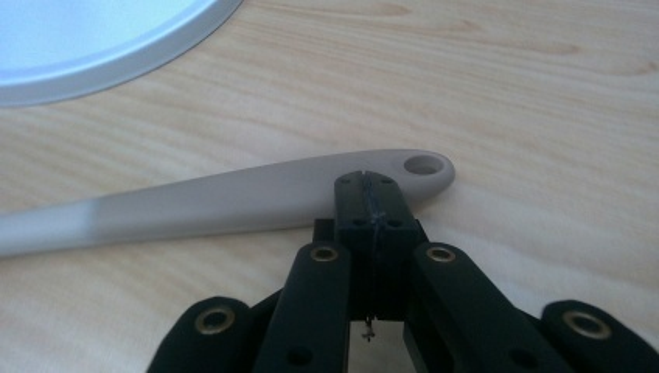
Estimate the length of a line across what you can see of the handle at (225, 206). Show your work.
Actual span ≈ 2.1 cm
Edges: (221, 175), (230, 232)
Span in the image = sqrt((230 - 221)^2 + (232 - 175)^2) = 58 px
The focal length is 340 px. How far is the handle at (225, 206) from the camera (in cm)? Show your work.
Depth = focal length * actual span / span in the image = 340 * 2.1 / 58 = 12.3 cm
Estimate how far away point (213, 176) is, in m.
0.125
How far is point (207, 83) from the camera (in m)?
0.159
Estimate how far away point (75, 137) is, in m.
0.145
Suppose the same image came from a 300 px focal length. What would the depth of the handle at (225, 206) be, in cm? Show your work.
Depth = focal length * actual span / span in the image = 300 * 2.1 / 58 = 10.9 cm
